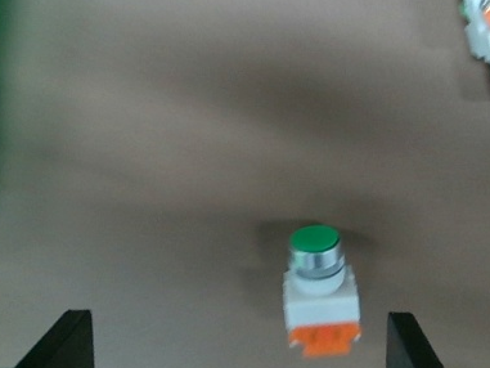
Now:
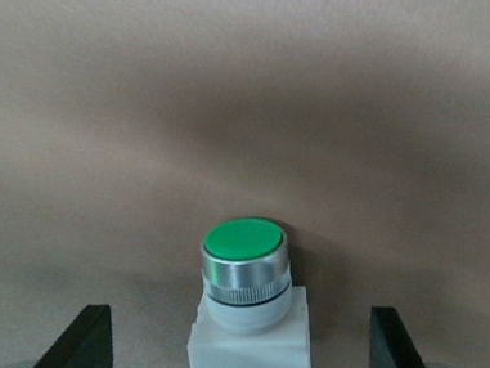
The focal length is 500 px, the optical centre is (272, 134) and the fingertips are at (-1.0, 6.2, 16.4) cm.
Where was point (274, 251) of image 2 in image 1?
[334, 246]
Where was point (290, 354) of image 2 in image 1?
[346, 307]
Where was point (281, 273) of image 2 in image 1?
[338, 258]
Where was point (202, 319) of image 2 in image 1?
[291, 286]
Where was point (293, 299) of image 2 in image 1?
[346, 273]
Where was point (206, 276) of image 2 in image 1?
[293, 261]
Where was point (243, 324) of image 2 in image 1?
[318, 290]
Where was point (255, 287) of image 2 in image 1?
[324, 267]
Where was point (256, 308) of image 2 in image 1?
[325, 280]
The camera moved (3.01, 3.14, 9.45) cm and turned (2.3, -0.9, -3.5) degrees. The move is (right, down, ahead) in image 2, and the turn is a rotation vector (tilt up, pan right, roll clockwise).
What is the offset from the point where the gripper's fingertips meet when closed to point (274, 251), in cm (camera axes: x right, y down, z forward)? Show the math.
Same point in image 1: (334, 246)
Lens distortion: small
Corrected for the turn = (334, 246) rotated by (-2.3, 0.9, 3.5) degrees = (335, 271)
Parallax in x = 335 − 274 = 61 px
Pixels from centre = 335 − 272 = 63 px
Depth = (focal length × move right − pixels from centre × move ahead) ÷ parallax = (500 × 3.01 − 63 × 9.45) ÷ 61 = (1505 − 595.35) ÷ 61 = 909.65 ÷ 61 = 14.9 cm
Right of the camera = (x − centre x) × depth ÷ focal length = (274 − 272) × 14.9 ÷ 500 = 0.1 cm
Down from the camera = (y − centre y) × depth ÷ focal length = (251 − 134) × 14.9 ÷ 500 = 3.5 cm
Offset = (right, down, depth) − fingertips = (0.1, 3.5, 14.9) − (-1.0, 6.2, 16.4) = (1.1, -2.7, -1.5) cm
Between the fingers? no
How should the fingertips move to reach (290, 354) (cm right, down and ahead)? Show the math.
Same point in image 1: (346, 307)
Lens distortion: small
Corrected for the turn = (346, 307) rotated by (-2.3, 0.9, 3.5) degrees = (344, 335)
Parallax in x = 344 − 290 = 54 px
Pixels from centre = 344 − 272 = 72 px
Depth = (focal length × move right − pixels from centre × move ahead) ÷ parallax = (500 × 3.01 − 72 × 9.45) ÷ 54 = (1505 − 680.4) ÷ 54 = 824.6 ÷ 54 = 15.3 cm
Right of the camera = (x − centre x) × depth ÷ focal length = (290 − 272) × 15.3 ÷ 500 = 0.6 cm
Down from the camera = (y − centre y) × depth ÷ focal length = (354 − 134) × 15.3 ÷ 500 = 6.7 cm
Offset = (right, down, depth) − fingertips = (0.6, 6.7, 15.3) − (-1.0, 6.2, 16.4) = (1.6, 0.5, -1.1) cm
Between the fingers? yes
